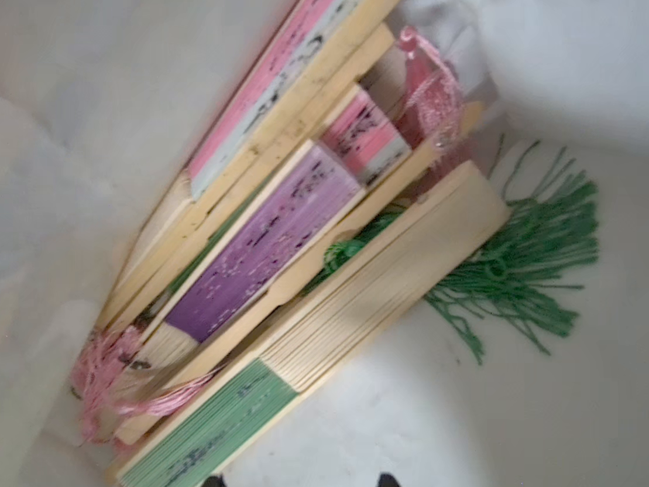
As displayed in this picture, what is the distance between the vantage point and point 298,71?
5.53 inches

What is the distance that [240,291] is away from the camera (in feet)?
0.548

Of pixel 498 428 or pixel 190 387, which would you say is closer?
pixel 498 428

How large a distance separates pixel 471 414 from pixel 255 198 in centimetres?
11.9

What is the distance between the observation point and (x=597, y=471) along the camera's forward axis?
0.446 ft

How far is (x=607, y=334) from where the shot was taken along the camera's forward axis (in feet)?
0.468

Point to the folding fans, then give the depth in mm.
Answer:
[304, 247], 158 mm

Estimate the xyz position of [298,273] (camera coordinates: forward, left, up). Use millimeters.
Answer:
(165, 12, -12)

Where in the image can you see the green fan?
(206, 437)

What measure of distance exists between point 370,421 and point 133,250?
13.2cm

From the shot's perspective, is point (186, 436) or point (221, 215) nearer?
point (221, 215)

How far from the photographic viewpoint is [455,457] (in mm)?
158

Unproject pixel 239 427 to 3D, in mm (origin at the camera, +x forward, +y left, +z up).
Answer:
(196, 45, -89)

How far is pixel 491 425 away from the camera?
15.4 cm

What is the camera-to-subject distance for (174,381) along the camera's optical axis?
0.189 metres

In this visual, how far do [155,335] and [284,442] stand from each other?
0.273ft

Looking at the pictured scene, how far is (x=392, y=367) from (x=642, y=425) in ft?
0.288

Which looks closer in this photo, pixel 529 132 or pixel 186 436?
pixel 529 132

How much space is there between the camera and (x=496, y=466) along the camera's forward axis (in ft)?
0.493
